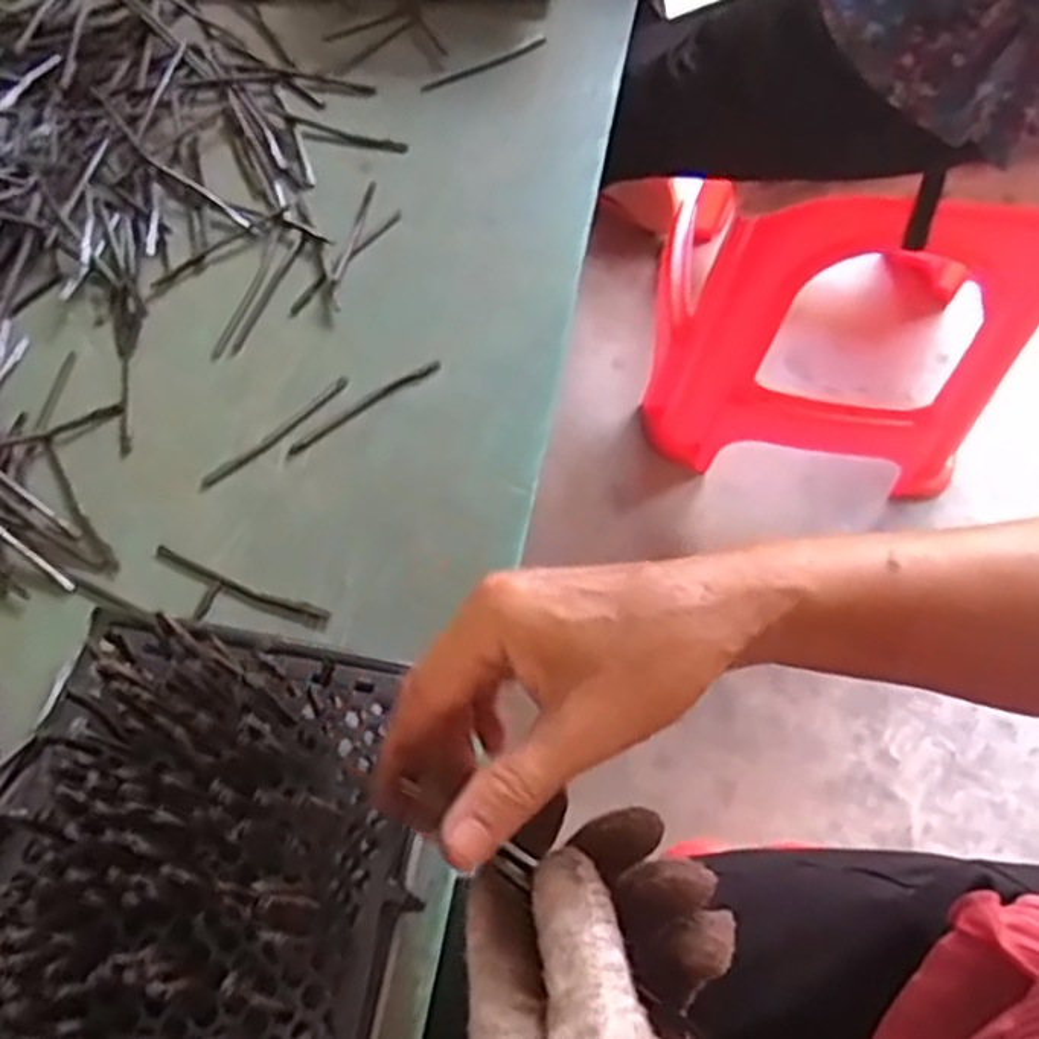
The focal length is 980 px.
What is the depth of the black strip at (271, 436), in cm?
53.2
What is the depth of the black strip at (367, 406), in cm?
54.0
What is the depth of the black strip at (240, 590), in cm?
48.7
